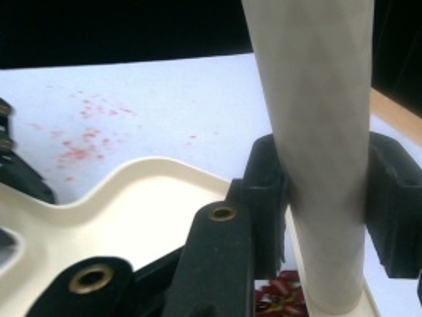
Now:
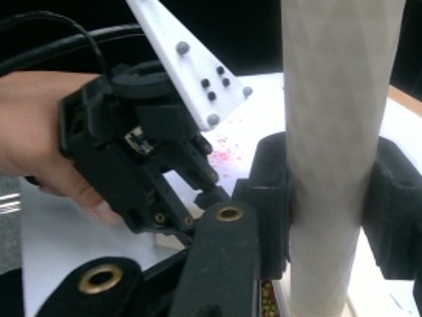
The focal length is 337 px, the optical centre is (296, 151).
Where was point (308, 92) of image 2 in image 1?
moved
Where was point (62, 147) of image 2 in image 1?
out of view
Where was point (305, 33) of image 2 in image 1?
moved
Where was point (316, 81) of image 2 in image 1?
moved
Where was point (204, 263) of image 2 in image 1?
on the gripper
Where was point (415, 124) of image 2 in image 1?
hidden
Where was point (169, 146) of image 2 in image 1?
out of view
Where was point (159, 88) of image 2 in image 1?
out of view
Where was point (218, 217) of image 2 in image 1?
on the gripper
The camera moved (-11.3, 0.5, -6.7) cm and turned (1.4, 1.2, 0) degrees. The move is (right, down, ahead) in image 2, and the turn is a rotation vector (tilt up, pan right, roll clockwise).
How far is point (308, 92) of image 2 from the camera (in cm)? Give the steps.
In image 1: it moved, so can't triangulate
Depth: about 7.0 cm
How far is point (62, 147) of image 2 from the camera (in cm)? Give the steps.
In image 1: out of view, so can't triangulate
Depth: about 17.1 cm
